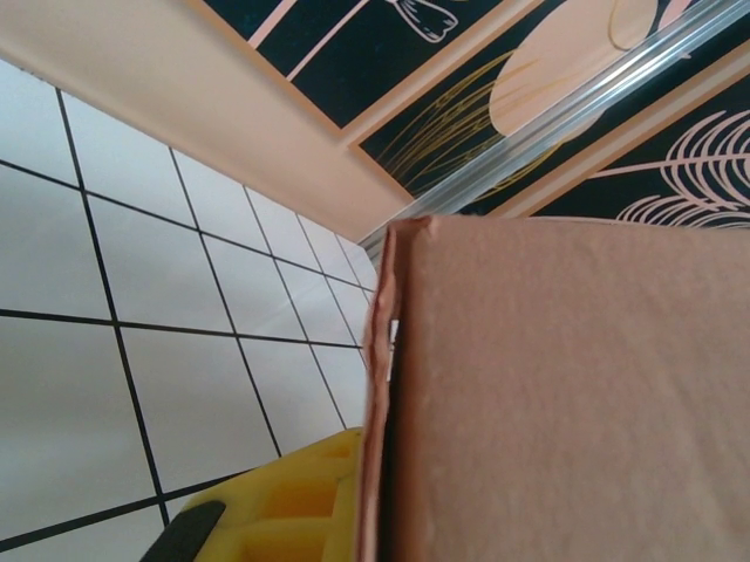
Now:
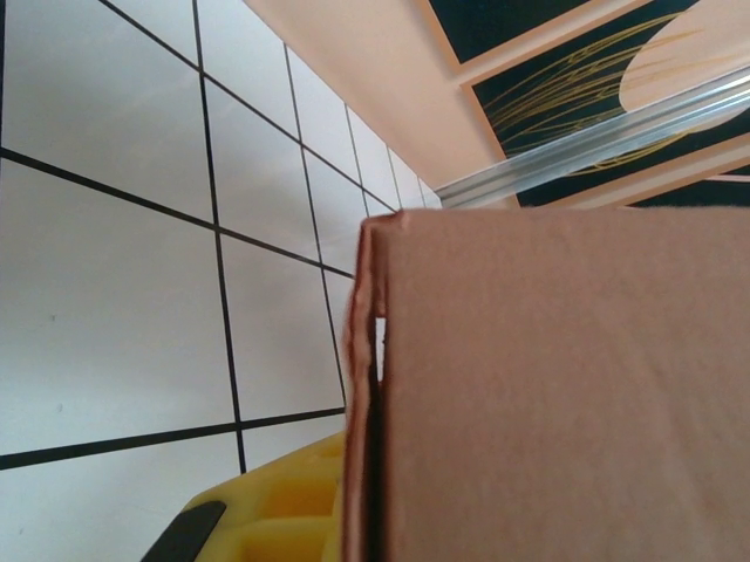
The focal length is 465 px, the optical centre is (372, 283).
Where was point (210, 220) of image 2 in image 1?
[107, 317]
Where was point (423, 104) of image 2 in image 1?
[319, 170]
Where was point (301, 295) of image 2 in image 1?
[217, 366]
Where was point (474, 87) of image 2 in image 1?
[360, 145]
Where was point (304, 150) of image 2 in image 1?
[203, 236]
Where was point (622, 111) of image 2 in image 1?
[502, 136]
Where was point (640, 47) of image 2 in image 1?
[493, 82]
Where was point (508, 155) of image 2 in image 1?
[415, 195]
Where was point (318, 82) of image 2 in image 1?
[210, 173]
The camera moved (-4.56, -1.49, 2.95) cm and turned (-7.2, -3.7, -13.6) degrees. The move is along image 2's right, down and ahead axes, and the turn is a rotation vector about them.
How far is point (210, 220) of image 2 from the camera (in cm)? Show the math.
In image 1: (107, 317)
Lens distortion: small
Corrected for the turn = (107, 317) rotated by (7.2, 3.7, 13.6) degrees = (150, 201)
Parallax in x = 150 - 210 = -60 px
Pixels from centre = 150 - 372 = -222 px
Depth = (focal length * move right - pixels from centre * move ahead) / parallax = (465 * (-4.56) - (-222) * 2.95) / (-60) = (-2120.4 - (-654.9)) / (-60) = -1465.5 / (-60) = 24.4 cm
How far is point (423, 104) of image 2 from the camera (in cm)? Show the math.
In image 1: (319, 170)
Lens distortion: small
Corrected for the turn = (319, 170) rotated by (7.2, 3.7, 13.6) degrees = (384, 101)
Parallax in x = 384 - 423 = -39 px
Pixels from centre = 384 - 372 = 12 px
Depth = (focal length * move right - pixels from centre * move ahead) / parallax = (465 * (-4.56) - 12 * 2.95) / (-39) = (-2120.4 - 35.4) / (-39) = -2155.8 / (-39) = 55.3 cm
